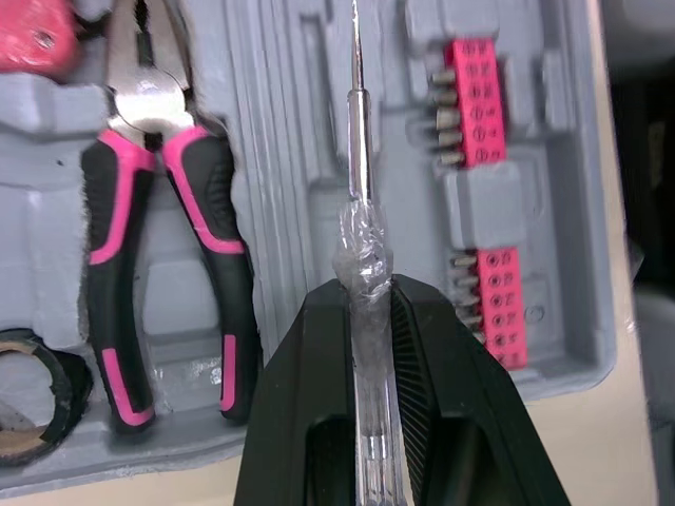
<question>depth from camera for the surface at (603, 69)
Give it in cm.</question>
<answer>17.2 cm</answer>
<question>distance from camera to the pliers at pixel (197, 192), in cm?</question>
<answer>13.3 cm</answer>
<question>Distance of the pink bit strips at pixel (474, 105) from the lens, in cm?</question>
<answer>14.8 cm</answer>
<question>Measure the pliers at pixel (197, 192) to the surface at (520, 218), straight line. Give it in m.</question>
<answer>0.113 m</answer>
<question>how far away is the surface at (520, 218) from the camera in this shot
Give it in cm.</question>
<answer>15.0 cm</answer>
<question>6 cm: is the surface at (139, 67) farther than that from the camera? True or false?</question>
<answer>true</answer>
